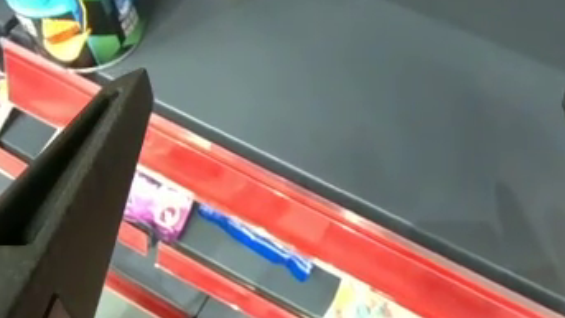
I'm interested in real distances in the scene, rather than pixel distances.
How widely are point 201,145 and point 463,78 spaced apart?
161 millimetres

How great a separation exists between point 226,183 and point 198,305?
81.4cm

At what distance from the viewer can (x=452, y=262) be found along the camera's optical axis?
273 mm

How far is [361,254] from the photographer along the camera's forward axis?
29.4 cm

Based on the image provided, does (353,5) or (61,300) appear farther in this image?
(353,5)

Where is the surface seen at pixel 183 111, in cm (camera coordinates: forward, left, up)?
(31.8, 5.6, 2.8)

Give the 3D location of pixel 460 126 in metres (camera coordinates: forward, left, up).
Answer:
(0.308, -0.103, 0.019)

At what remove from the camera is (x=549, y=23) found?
1.116 ft

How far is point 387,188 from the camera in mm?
292

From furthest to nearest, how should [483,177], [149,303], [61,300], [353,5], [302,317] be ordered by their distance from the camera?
[149,303]
[302,317]
[353,5]
[483,177]
[61,300]

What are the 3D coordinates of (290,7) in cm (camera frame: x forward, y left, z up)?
(35.1, -0.6, 9.9)

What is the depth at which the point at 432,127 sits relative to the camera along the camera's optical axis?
308mm

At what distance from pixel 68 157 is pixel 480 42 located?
0.981ft

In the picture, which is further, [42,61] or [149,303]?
[149,303]

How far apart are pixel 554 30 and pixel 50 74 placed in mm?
318

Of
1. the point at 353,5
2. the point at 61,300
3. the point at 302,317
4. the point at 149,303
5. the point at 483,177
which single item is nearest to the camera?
the point at 61,300

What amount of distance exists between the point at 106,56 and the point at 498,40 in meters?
0.24

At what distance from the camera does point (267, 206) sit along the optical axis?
30.7 centimetres

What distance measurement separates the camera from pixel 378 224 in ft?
0.93

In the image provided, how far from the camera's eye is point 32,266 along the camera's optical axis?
7.5 cm

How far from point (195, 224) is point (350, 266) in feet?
1.45

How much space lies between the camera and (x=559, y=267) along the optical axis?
270 mm

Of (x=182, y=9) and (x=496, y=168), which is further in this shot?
(x=182, y=9)
